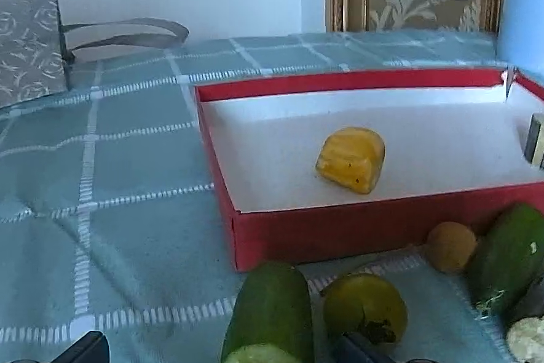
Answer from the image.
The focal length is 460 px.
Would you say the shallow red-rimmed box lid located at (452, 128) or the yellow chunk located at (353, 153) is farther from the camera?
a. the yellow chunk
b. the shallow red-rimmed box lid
b

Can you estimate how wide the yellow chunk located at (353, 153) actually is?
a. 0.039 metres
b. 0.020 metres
a

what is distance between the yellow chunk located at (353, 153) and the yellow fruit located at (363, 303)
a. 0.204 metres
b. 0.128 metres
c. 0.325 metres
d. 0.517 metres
b

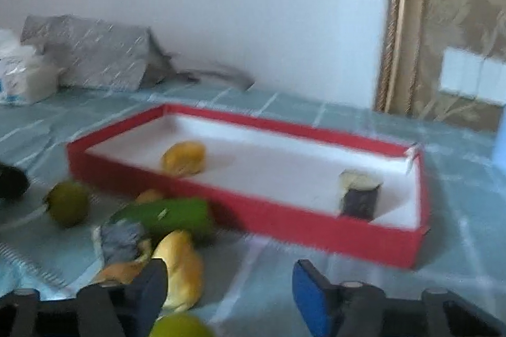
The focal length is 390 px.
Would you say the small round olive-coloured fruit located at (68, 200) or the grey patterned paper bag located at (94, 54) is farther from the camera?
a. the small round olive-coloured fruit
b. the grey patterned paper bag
b

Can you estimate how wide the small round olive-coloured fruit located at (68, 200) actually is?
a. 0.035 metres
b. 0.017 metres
a

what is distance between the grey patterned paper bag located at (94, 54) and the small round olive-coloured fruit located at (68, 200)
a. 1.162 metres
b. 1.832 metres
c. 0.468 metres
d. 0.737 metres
c

